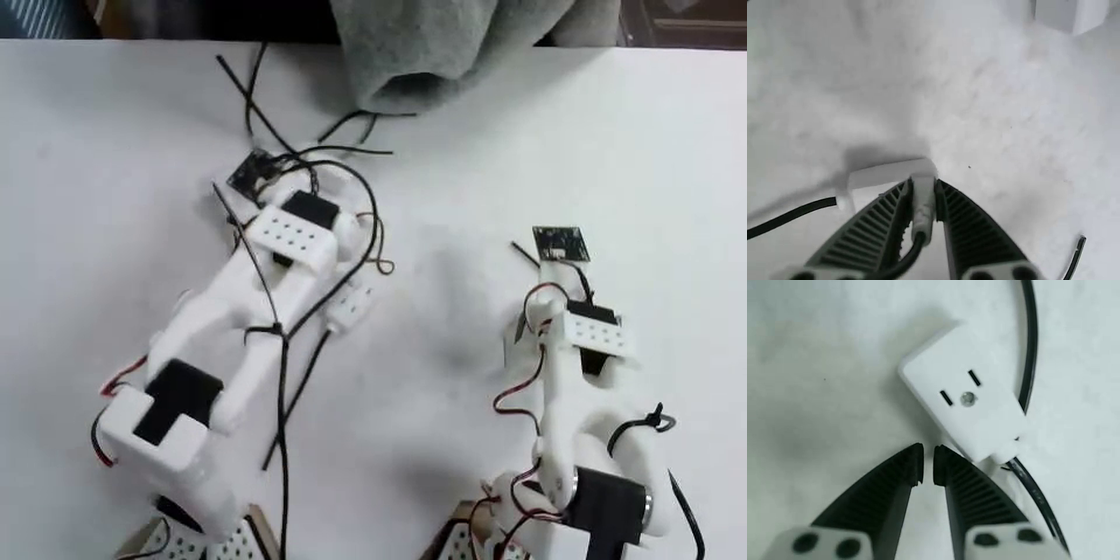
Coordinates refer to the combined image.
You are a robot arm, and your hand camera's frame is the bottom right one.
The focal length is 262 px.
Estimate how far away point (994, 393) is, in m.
0.111
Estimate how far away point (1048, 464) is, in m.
0.139
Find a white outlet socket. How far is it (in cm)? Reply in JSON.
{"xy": [965, 402], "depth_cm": 11.3}
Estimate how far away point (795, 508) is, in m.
0.143
